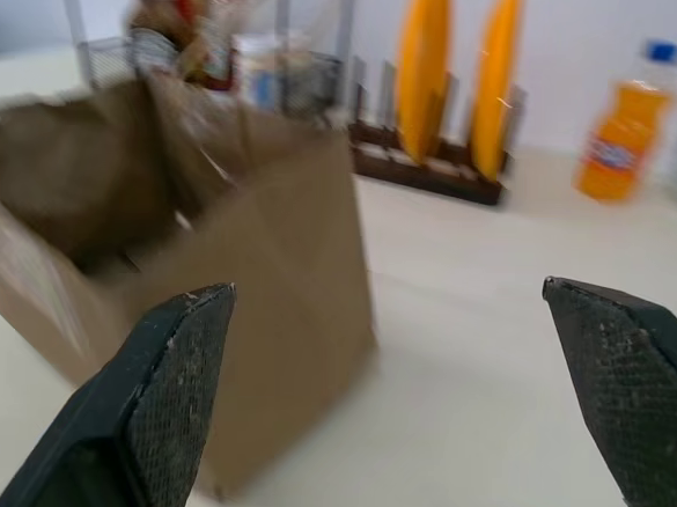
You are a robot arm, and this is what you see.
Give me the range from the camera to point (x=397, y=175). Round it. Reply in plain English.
The camera is separated from point (x=397, y=175) by 19 inches.

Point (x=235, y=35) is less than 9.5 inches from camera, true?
No

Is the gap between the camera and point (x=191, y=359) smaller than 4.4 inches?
Yes

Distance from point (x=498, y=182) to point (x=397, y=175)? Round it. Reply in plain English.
A straight line from point (x=397, y=175) to point (x=498, y=182) would be 4 inches long.

